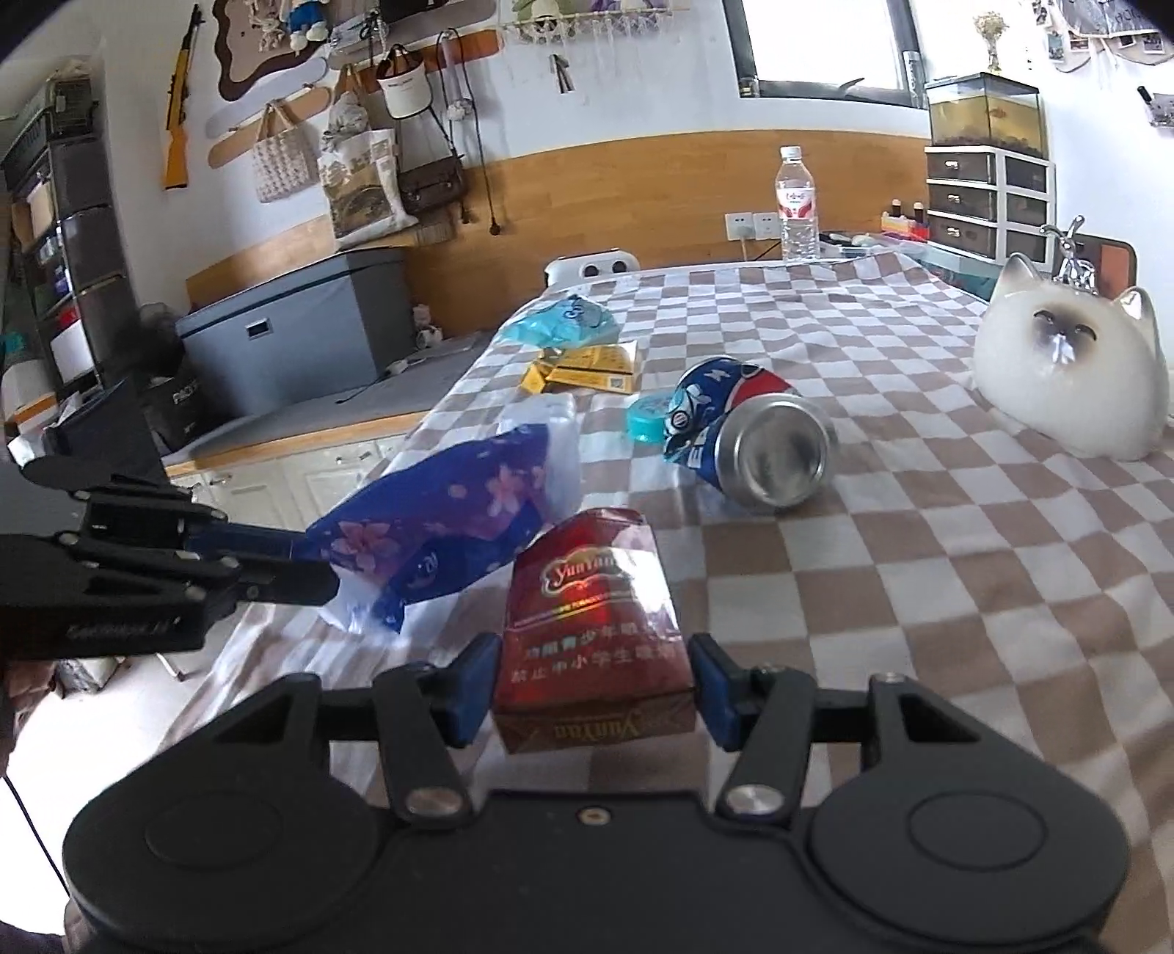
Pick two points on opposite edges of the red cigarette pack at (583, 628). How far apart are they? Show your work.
Physical size ≈ 4.4 cm
Edges: (503, 642), (675, 614)
Apparent size = √((675 − 503)² + (642 − 614)²) = 174 px
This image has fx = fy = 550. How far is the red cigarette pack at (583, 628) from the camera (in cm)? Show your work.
Depth = focal length × physical size ÷ apparent size = 550 × 4.4 ÷ 174 = 13.9 cm
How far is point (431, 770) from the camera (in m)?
0.063
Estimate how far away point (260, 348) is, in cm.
133.7
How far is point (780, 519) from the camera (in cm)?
25.8
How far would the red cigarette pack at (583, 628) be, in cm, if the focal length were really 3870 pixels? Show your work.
Depth = focal length × physical size ÷ apparent size = 3870 × 4.4 ÷ 174 = 97.9 cm
